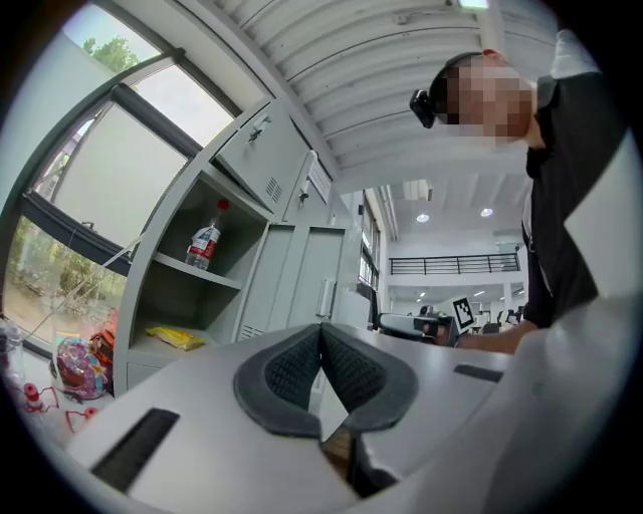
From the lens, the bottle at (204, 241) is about 0.361 m away.
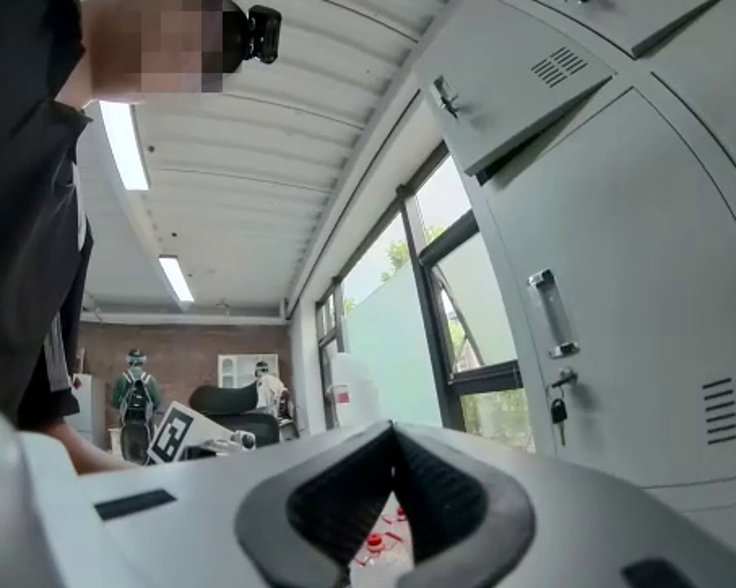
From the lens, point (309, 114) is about 1.565 m away.
